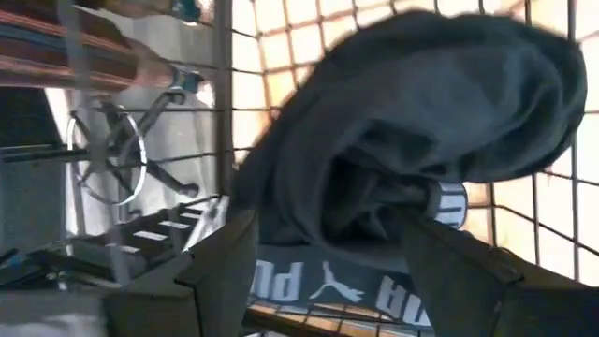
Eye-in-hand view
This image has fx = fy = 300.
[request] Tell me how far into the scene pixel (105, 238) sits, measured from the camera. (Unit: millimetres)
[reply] Approximately 361 mm
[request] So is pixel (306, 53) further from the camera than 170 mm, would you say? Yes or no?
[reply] Yes
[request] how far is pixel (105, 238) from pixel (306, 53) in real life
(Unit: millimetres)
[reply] Approximately 325 mm
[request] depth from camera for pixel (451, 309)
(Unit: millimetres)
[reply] Approximately 75 mm
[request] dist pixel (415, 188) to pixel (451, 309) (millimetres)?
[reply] Approximately 85 mm
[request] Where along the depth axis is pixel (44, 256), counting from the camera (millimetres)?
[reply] Approximately 345 mm
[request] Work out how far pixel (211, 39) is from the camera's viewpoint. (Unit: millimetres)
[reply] Approximately 252 mm
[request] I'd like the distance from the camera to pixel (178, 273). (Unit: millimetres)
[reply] Approximately 62 mm
